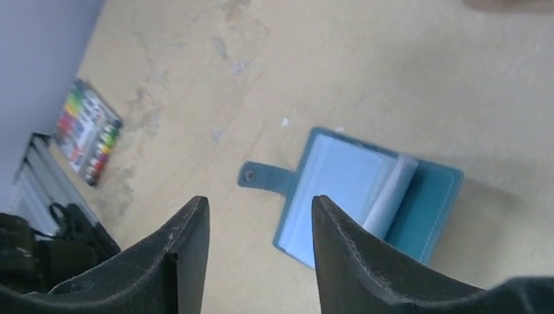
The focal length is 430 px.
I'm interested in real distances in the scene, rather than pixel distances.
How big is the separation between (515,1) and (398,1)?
81mm

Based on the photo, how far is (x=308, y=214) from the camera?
33.2cm

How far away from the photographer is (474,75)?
0.28m

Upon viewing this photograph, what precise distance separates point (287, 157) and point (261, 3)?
0.16 metres

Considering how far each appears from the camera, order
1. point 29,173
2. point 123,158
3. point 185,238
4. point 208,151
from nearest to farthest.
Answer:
point 185,238
point 208,151
point 123,158
point 29,173

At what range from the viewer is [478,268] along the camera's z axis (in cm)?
26.2

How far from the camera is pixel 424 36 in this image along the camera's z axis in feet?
1.01

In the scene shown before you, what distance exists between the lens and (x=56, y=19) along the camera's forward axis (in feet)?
2.05

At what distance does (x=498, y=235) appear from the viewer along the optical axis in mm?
258

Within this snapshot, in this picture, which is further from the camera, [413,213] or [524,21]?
[524,21]

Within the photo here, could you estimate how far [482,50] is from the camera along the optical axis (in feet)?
0.93

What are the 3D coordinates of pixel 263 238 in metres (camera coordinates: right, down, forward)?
(-0.012, 0.070, 0.369)

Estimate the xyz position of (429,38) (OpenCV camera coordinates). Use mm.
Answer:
(107, -83, 305)

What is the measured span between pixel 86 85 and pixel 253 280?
0.40 meters

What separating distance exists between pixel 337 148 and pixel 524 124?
4.85 inches

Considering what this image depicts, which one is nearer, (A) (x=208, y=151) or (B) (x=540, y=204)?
(B) (x=540, y=204)

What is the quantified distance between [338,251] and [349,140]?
0.785ft

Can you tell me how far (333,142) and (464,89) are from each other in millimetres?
97

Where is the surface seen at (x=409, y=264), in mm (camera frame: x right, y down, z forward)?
(26, 21, 86)

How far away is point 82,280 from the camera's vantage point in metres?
0.08

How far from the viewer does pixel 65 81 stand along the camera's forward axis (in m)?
0.68

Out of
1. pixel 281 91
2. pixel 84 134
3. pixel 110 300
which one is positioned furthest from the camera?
pixel 84 134

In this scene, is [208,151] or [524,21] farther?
[208,151]
